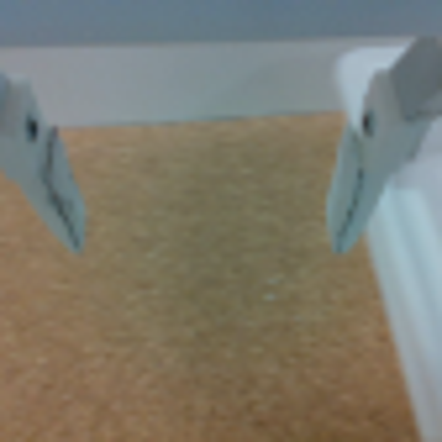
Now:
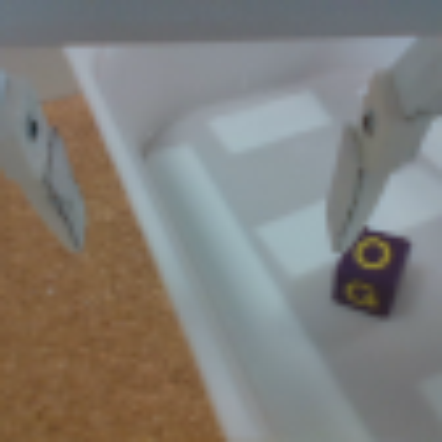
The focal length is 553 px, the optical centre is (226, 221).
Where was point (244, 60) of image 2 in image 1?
out of view
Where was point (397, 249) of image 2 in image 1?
out of view
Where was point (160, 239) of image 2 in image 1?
[414, 298]
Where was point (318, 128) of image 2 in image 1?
out of view
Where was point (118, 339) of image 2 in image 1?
[322, 359]
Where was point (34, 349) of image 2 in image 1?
[247, 344]
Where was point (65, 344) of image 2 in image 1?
[275, 348]
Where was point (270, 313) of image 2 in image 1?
out of view
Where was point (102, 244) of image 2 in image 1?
[318, 264]
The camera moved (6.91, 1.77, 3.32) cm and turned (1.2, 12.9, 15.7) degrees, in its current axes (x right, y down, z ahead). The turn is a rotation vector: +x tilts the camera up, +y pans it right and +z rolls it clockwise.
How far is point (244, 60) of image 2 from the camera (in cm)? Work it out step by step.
Same point in image 1: out of view, so can't triangulate
Depth by eye ≈ 47.5 cm
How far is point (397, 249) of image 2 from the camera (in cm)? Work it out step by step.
Same point in image 1: out of view, so can't triangulate
Depth by eye ≈ 32.6 cm
